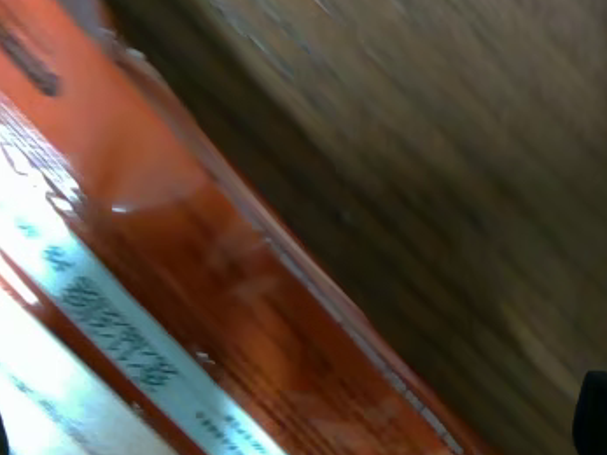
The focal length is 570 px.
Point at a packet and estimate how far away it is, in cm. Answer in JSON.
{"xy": [67, 174], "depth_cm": 8.4}
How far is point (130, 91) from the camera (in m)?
0.082
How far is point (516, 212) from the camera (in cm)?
10.6
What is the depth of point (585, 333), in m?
0.113
